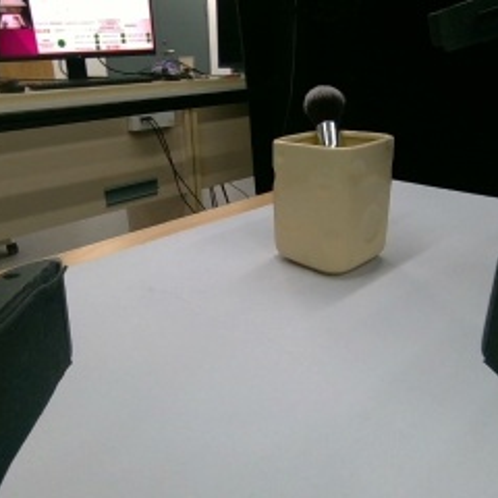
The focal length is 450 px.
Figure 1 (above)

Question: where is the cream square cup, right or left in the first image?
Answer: right

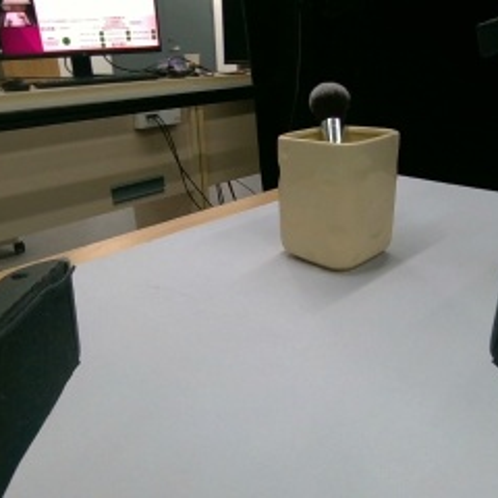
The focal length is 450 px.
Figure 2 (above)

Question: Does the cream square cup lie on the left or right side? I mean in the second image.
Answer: right

